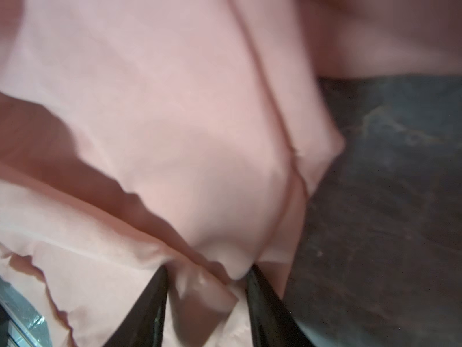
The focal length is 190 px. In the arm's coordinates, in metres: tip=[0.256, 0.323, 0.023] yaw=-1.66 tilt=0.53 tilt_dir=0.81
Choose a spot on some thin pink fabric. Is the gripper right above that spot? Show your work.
Thin pink fabric: pixel (137, 141)
Going straight down, the gripper lands at: (203, 279)
Offset right in the image: about -0.024 m
Offset up in the image: about 0.062 m
Image right, in the arm's axes = (cos(yaw), sin(yaw)) = (cos(-1.66), sin(-1.66)) = (-0.089, -0.996)
Image up, in the arm's axes = (-sin(yaw), cos(yaw)) = (0.996, -0.089)
Move = offset right * image right + offset up * image up = -0.024 * (-0.089, -0.996) + 0.062 * (0.996, -0.089) = (0.064, 0.018) m
New position = tip + move = (0.256, 0.323) + (0.064, 0.018) = (0.320, 0.341) m
Distance to move = sqrt(0.064^2 + 0.018^2) = 0.066 m
Lined up (within 0.02 m)? 0.066 >= 0.02, so no
